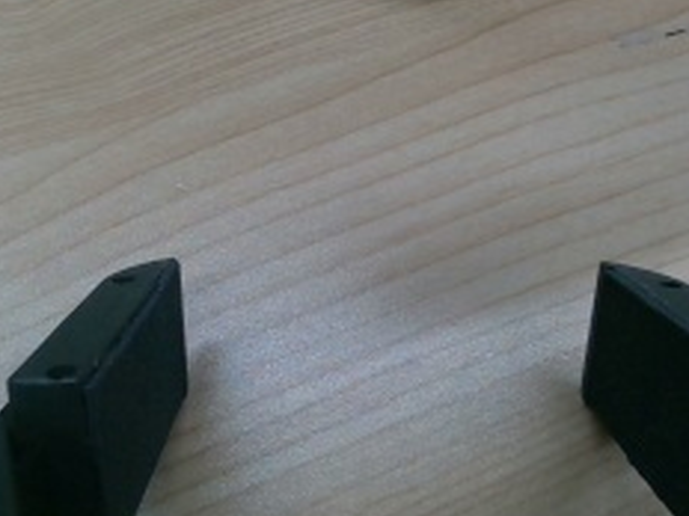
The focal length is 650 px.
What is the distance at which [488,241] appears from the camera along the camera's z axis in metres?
0.121

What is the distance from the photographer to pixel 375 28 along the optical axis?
0.149 m

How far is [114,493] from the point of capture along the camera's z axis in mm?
68

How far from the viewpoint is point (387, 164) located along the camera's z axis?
12.9 centimetres

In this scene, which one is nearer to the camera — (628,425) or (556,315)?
(628,425)

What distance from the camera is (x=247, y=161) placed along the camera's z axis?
12.8 cm

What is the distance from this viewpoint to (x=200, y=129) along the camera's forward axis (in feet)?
0.433

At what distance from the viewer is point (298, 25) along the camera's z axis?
0.488 feet

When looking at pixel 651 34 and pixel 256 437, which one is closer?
pixel 256 437

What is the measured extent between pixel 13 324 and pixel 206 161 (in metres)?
0.047

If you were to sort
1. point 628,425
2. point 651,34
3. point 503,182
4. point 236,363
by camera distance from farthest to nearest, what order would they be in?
point 651,34 > point 503,182 > point 236,363 > point 628,425

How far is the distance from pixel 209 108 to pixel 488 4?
0.072m

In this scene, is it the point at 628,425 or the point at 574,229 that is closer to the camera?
the point at 628,425

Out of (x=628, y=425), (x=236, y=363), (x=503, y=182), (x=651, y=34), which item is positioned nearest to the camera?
(x=628, y=425)

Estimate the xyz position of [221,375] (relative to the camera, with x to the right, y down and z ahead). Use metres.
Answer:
(-0.021, 0.019, 0.106)

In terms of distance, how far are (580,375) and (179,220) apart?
3.00 inches

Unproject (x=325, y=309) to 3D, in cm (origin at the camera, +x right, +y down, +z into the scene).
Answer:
(-0.3, 0.9, 11.2)

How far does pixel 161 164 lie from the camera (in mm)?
127

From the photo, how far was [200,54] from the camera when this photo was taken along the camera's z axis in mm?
143

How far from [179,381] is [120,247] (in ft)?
0.109

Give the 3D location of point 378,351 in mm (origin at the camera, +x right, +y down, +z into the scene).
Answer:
(6, 16, 109)

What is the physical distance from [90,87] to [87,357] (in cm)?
8.9

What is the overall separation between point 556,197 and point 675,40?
5.7 cm
